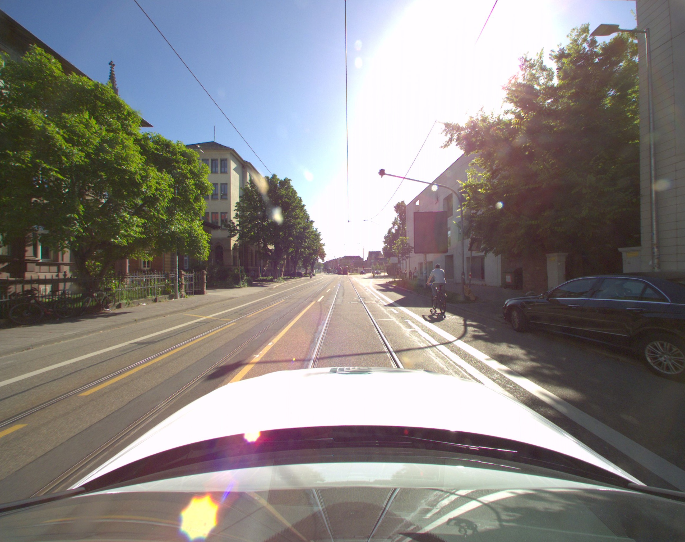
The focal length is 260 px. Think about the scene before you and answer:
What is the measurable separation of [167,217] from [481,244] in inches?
650

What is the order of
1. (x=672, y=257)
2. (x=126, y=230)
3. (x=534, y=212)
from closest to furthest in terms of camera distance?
(x=672, y=257)
(x=126, y=230)
(x=534, y=212)

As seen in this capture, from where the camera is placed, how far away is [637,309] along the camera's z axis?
13.0 feet

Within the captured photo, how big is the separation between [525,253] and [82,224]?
60.6 feet

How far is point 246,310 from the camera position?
35.2ft

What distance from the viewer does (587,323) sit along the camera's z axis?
471cm

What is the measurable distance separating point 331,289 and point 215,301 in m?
9.29

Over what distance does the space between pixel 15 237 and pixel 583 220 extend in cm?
1914

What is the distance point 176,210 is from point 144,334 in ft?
29.7

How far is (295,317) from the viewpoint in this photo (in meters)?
8.79

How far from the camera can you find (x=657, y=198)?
8022 millimetres

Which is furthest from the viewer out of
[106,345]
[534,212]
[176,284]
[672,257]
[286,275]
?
[286,275]

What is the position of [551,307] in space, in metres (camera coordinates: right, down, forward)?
(4.32, 0.80, 5.44)

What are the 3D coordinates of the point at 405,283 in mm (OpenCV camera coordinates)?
(5859, 1418, 25751)

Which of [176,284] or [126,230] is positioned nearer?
[126,230]

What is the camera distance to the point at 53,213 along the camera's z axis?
7673 millimetres

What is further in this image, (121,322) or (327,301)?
(327,301)

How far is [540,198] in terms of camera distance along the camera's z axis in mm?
11934

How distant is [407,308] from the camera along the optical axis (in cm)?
1076

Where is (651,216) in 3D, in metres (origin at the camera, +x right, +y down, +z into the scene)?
(9.40, -1.61, 7.91)

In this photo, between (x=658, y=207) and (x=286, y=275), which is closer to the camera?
(x=658, y=207)

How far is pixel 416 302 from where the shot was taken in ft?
42.4

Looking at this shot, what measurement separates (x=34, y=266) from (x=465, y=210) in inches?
868
